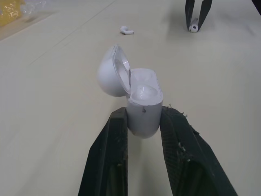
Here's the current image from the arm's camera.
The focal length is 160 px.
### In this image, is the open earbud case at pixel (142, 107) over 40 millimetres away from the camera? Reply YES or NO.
YES

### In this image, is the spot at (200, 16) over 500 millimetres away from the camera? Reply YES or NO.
NO

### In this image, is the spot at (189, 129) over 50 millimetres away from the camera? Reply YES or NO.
YES

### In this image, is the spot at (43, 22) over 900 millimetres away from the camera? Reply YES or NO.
NO

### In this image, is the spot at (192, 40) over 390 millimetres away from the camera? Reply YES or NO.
NO

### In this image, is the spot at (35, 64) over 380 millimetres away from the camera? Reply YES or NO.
NO

